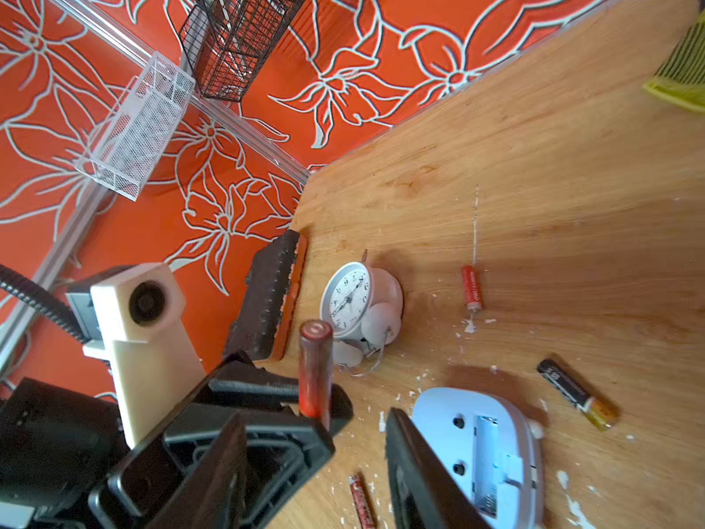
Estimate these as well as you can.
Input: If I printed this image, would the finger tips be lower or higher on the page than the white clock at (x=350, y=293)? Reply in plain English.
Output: The finger tips are lower in the image.
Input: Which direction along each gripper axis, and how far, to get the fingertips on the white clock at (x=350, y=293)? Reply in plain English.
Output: It's 3.9 cm right, 13.2 cm down and 27.8 cm forward in the gripper's frame.
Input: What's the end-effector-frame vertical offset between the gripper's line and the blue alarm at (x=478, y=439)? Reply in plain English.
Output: I'd say 12.7 cm down.
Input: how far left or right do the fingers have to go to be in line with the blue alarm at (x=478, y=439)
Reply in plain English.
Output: It's 11.9 cm right.
